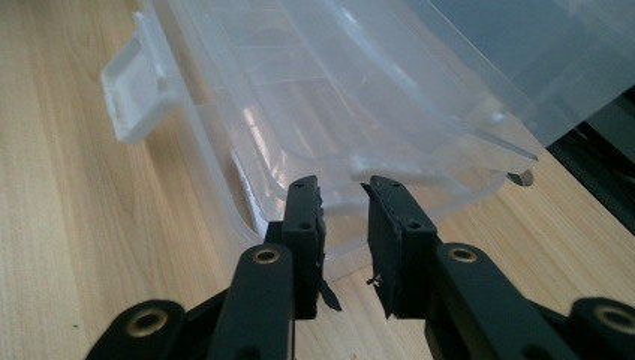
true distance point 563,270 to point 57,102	48 centimetres
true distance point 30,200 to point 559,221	48 centimetres
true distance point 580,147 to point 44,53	216 centimetres
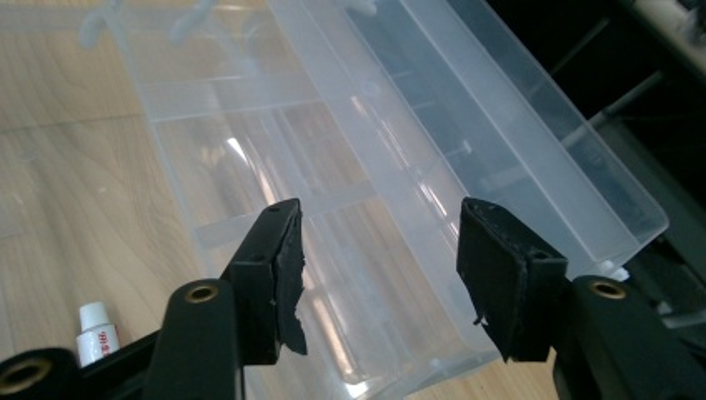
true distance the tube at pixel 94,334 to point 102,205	11 centimetres
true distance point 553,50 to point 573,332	213 centimetres
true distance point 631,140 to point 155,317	161 centimetres
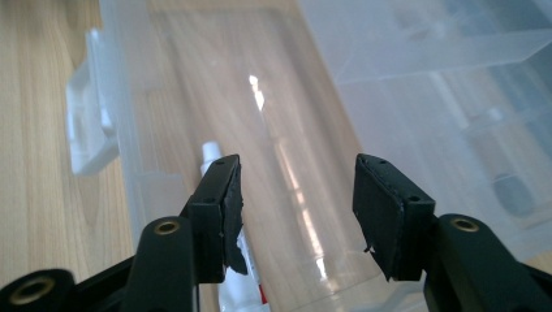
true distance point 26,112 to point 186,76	13 centimetres
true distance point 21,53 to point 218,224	29 centimetres
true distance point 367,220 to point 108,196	20 centimetres
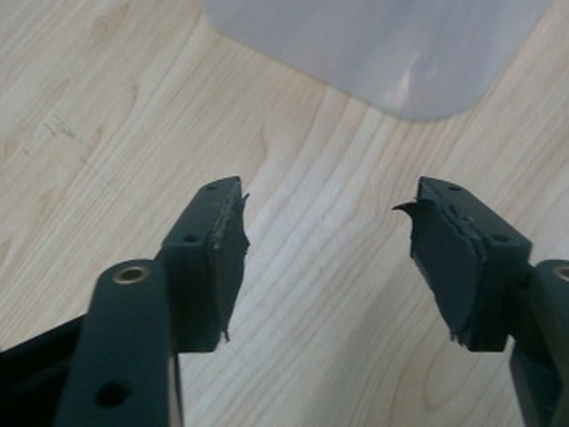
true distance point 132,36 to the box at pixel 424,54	19 centimetres
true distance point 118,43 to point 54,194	11 centimetres
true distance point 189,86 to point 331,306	15 centimetres
